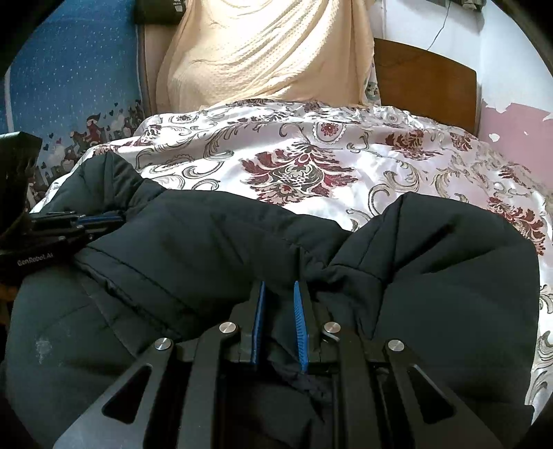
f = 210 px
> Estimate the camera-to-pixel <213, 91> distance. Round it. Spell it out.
Seventy-eight centimetres
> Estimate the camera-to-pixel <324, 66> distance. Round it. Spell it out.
Seventy-seven centimetres
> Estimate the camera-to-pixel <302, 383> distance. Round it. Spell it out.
Eight centimetres
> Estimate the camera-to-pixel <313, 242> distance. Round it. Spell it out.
Fourteen centimetres
